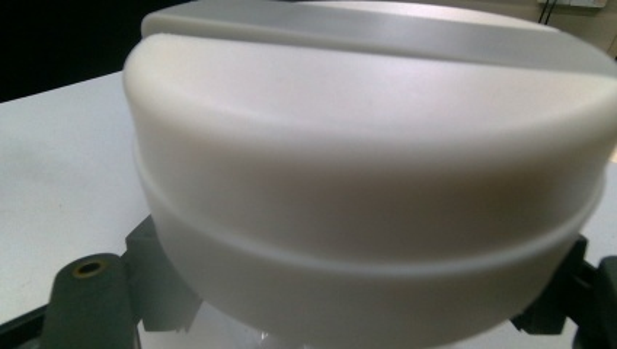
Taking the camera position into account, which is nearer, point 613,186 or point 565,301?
point 565,301

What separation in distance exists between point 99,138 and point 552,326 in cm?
29.7

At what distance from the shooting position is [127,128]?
266mm

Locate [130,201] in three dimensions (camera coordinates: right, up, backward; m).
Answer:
(-0.109, -0.016, -0.194)

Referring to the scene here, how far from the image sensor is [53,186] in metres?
0.207

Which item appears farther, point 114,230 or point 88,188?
point 88,188

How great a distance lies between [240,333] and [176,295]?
0.214 ft

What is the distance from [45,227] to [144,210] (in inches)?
2.10

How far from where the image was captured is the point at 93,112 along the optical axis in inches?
11.48

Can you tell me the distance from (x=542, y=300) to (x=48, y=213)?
9.40 inches

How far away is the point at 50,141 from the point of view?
25.2 cm

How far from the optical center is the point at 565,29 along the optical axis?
0.998 m

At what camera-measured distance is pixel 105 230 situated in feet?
0.573

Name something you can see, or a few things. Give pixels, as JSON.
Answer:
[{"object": "lid", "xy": [364, 166]}]

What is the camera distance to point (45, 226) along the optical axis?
179 millimetres

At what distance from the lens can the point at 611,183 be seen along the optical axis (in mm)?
192

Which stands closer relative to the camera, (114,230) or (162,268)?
(162,268)

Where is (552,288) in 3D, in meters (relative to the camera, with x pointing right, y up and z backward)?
(0.059, -0.028, -0.076)
